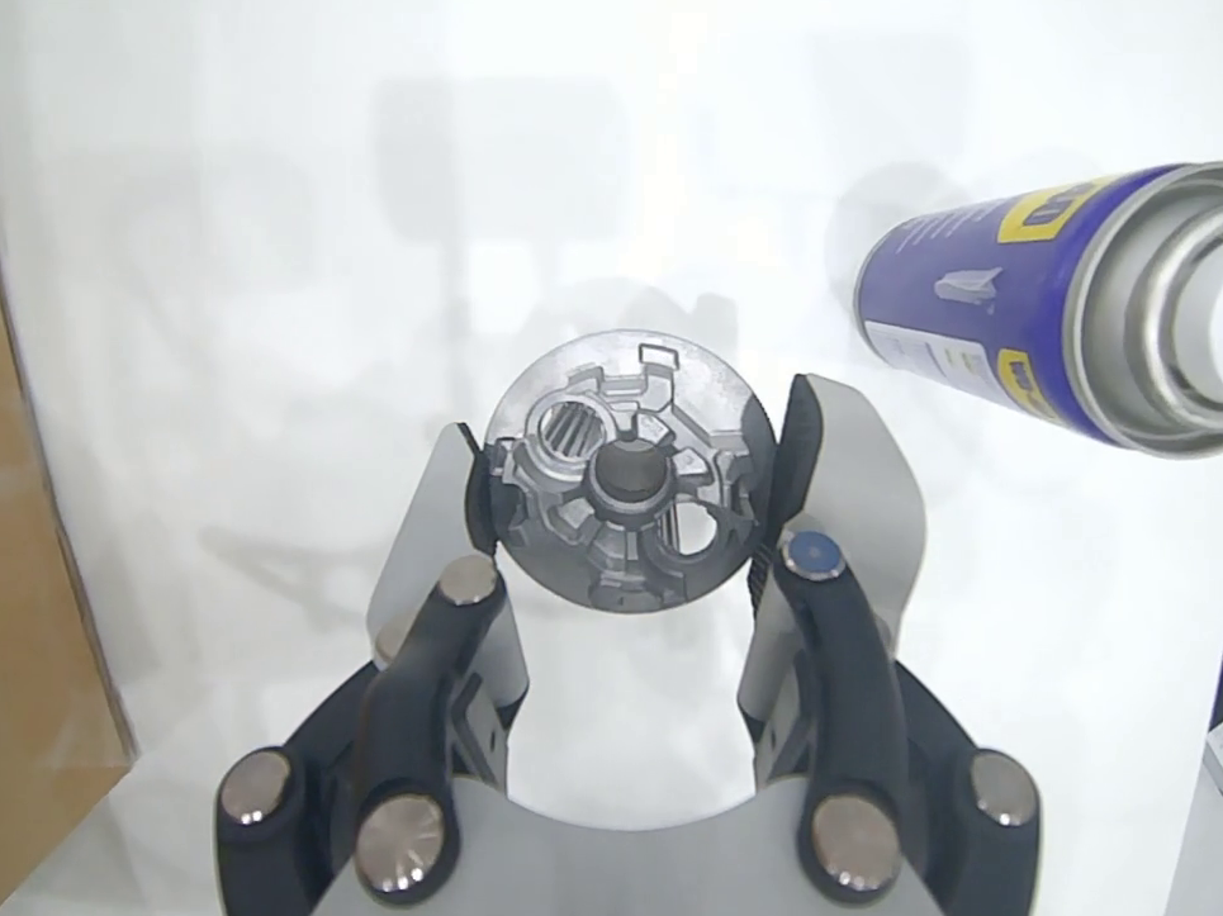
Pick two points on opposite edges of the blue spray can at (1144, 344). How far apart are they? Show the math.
Physical size ≈ 4.4 cm
Opposite edges: (1112, 178), (1166, 454)
Size in pixels = √((1166 − 1112)² + (454 − 178)²) = 281 px
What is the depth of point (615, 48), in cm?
16.0
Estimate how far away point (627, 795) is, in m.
0.226
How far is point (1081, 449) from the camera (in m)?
0.191
